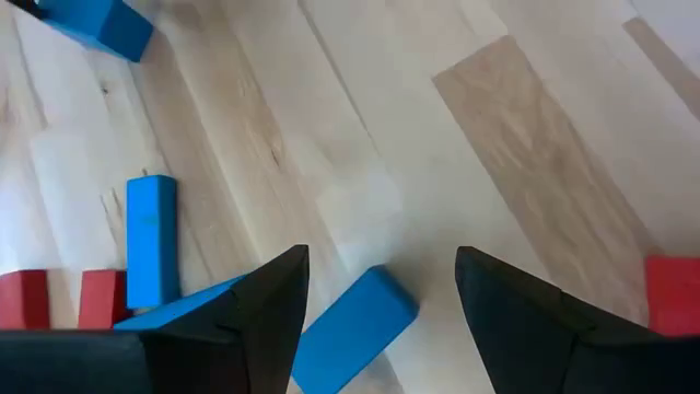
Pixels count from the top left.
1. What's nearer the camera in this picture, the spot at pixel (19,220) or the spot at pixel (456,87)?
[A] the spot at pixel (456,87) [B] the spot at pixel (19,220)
[A]
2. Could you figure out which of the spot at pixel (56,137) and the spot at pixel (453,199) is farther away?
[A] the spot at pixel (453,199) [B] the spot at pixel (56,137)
[B]
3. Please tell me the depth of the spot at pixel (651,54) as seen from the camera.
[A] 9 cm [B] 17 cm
[B]
